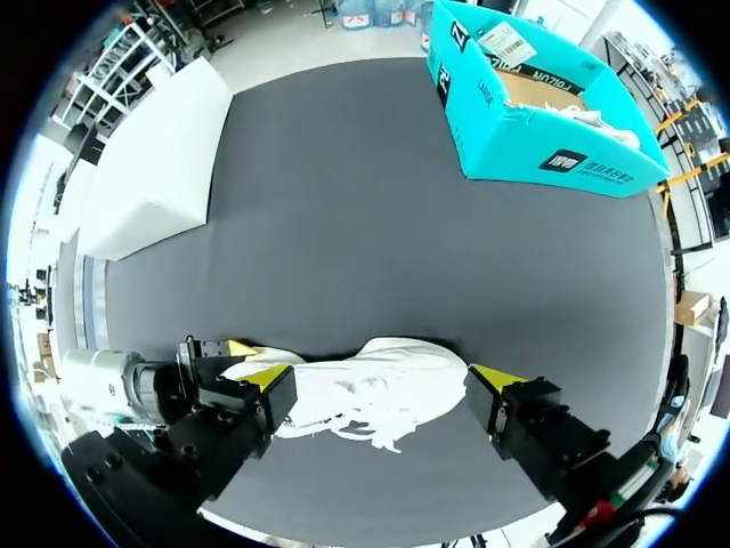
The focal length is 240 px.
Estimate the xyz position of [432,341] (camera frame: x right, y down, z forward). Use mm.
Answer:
(61, 74, 280)

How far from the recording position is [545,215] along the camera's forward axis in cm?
28.7

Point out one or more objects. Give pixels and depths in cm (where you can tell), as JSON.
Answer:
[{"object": "teal box", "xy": [536, 127], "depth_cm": 16.1}, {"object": "white shoebox", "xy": [149, 171]}, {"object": "sneaker", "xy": [365, 394], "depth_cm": 19.1}]

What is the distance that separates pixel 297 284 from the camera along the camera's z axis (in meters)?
0.288

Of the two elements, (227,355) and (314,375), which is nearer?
(314,375)

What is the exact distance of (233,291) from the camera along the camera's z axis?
0.289 m

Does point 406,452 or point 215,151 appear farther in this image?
point 215,151

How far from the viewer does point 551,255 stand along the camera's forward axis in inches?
11.14

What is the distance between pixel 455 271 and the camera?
28.5 cm

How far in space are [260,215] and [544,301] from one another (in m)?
0.415

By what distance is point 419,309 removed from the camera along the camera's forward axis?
0.283 m

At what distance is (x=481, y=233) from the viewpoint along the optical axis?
0.287 metres

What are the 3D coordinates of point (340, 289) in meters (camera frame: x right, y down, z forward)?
(-0.050, 0.010, 0.286)

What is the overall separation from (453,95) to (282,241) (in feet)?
1.008

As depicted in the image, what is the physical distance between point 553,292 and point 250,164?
493 millimetres

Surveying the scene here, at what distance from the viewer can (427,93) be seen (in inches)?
11.95

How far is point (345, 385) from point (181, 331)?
12.41 inches
